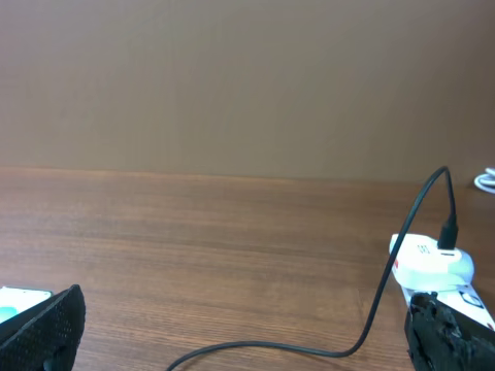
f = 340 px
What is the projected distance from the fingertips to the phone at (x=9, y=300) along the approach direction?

19.8 centimetres.

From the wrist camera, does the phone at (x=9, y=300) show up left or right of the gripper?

Left.

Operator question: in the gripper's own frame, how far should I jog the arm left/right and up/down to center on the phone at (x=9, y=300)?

Left: 25.5 centimetres; down: 18.9 centimetres.

